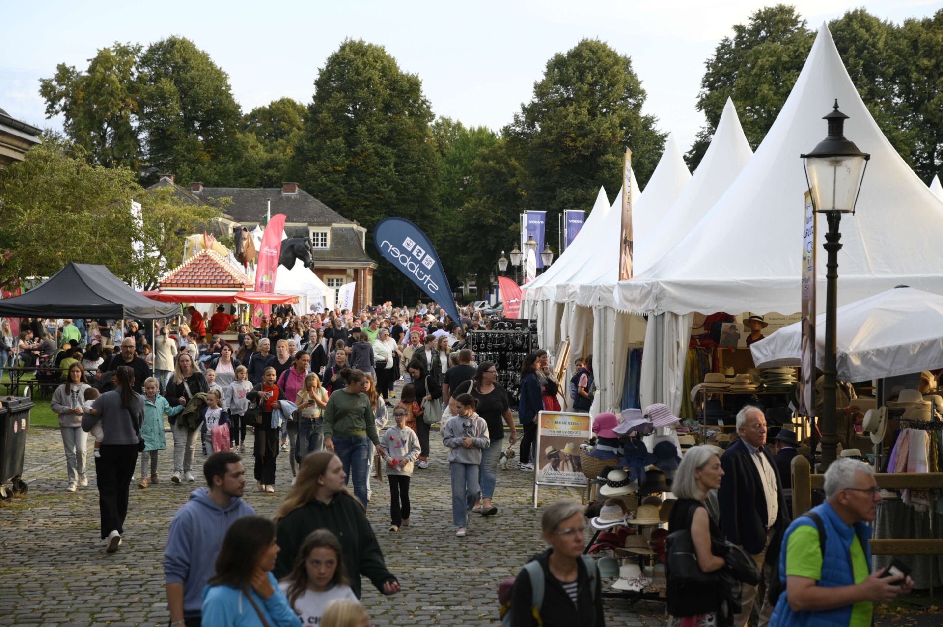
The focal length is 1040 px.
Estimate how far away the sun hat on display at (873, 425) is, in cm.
887.5
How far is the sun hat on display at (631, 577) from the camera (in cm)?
793.8
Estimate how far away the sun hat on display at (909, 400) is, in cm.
852.3
